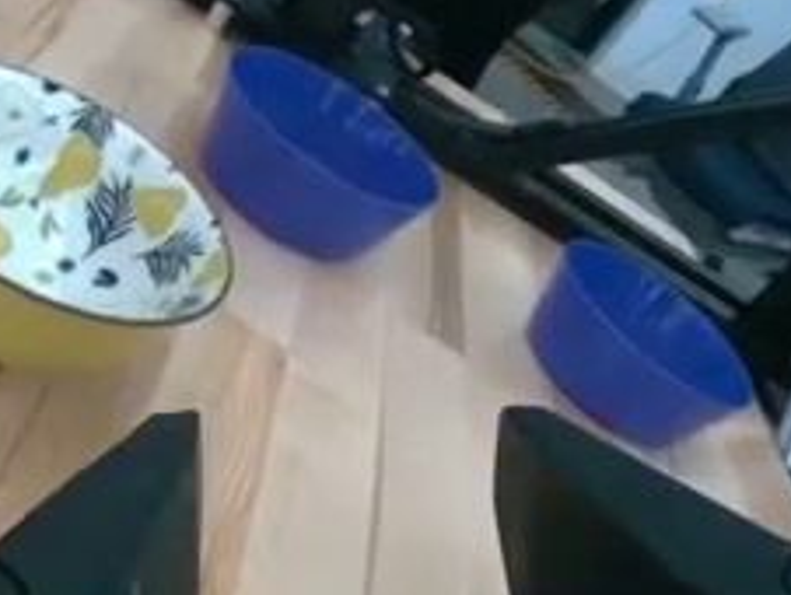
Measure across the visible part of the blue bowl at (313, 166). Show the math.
Physical size ≈ 10.1 cm
Edge pixels: (217, 102), (407, 221)
Size in pixels = sqrt((407 - 217)^2 + (221 - 102)^2) = 224 px
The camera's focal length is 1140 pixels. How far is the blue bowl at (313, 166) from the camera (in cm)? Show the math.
Distance = focal length * physical size / size in pixels = 1140 * 10.1 / 224 = 51.4 cm
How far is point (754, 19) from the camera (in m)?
3.792
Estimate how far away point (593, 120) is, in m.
0.717
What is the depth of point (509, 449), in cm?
10.3
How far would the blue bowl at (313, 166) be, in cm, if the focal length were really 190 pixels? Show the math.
Distance = focal length * physical size / size in pixels = 190 * 10.1 / 224 = 8.6 cm
